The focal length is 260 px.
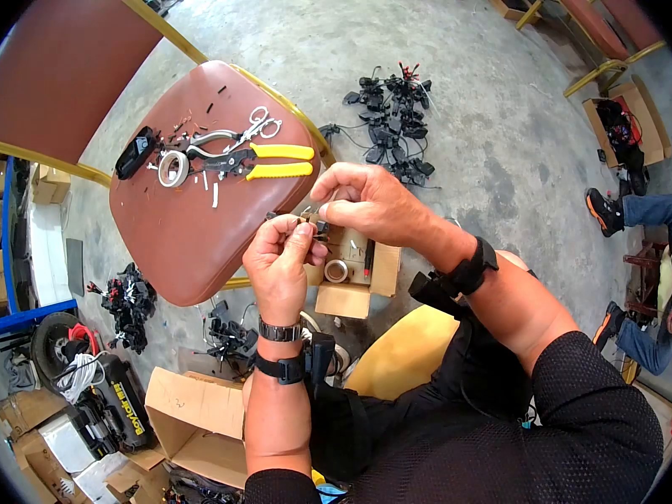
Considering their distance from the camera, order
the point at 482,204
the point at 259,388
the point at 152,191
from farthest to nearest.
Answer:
the point at 482,204, the point at 152,191, the point at 259,388

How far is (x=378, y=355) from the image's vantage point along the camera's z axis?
52.6 centimetres

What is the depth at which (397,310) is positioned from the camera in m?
0.778

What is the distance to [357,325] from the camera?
800mm

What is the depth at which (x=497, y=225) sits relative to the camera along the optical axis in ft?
2.441

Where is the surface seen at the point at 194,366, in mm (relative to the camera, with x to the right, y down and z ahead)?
(-585, 469, 871)

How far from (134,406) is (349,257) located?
1.275m

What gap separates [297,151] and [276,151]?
0.029m

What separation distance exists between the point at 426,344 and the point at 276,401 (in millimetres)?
347

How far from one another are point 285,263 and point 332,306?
0.442 metres

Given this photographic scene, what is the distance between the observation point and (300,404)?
0.291 m

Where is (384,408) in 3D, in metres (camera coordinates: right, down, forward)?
(0.098, 0.315, 0.443)

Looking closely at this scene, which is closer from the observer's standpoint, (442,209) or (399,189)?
(399,189)

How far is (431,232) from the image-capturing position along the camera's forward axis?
0.248m

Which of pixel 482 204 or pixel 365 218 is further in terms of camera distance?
pixel 482 204

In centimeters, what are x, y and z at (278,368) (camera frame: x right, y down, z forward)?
(-6.8, 13.8, 27.8)

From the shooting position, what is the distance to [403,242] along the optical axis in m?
0.252

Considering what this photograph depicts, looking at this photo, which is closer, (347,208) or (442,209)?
(347,208)

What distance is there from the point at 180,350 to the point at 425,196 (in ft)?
3.650

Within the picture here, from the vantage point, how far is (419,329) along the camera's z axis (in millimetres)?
528

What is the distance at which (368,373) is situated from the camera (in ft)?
1.678

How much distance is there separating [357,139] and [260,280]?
0.665 m

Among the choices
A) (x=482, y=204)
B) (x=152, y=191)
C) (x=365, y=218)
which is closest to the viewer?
(x=365, y=218)
